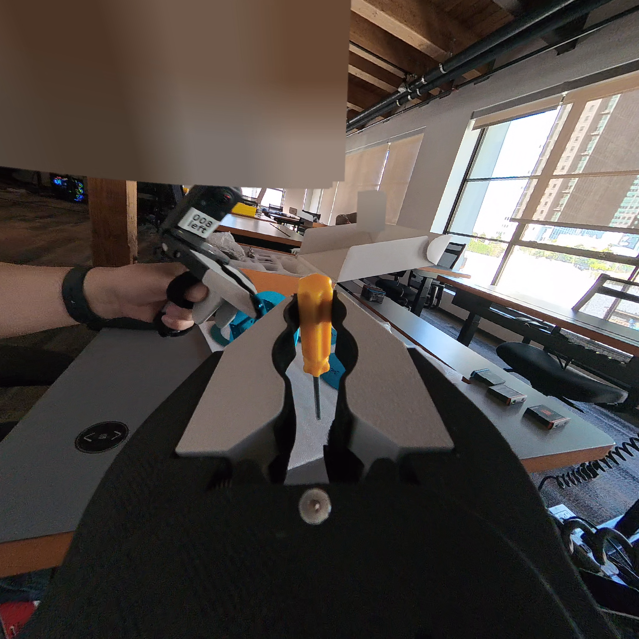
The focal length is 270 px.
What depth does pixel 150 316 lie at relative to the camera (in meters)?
0.312

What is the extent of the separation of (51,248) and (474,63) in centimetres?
518.4

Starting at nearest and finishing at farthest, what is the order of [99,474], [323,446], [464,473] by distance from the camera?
[464,473] < [99,474] < [323,446]

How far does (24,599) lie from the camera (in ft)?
0.550

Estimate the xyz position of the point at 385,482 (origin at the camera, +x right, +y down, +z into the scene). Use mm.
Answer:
(14, 34, 57)

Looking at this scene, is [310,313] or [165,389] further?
[165,389]

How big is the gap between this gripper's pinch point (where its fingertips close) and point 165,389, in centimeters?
24.0

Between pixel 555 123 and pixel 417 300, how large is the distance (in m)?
2.921

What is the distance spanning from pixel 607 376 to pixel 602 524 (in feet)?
2.506

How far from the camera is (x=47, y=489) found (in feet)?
0.602

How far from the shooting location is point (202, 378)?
0.083m

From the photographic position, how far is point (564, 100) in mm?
2928

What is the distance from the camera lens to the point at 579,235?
9.403 feet

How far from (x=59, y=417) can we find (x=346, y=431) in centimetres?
29.0

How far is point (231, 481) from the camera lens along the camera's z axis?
0.205 ft

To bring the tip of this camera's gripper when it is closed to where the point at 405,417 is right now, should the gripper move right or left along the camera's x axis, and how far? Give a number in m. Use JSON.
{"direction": "right", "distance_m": 0.025}

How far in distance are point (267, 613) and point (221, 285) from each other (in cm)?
23.7

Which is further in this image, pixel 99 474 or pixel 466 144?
pixel 466 144

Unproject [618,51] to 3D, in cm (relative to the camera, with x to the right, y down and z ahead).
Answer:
(274.1, -245.7, 246.0)

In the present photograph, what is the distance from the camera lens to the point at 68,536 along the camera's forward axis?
0.540 feet

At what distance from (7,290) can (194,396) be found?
0.362 m

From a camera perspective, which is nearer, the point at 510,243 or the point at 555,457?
the point at 555,457

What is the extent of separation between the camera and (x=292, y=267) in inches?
31.70

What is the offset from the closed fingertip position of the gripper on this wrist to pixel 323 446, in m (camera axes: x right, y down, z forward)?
(0.005, 0.141, 0.118)

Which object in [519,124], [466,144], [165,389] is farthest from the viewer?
[466,144]

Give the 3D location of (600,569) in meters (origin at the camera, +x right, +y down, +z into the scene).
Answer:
(0.899, 0.801, 0.859)

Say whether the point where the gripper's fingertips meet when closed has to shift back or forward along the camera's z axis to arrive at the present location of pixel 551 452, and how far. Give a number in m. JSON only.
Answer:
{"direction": "forward", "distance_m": 0.204}
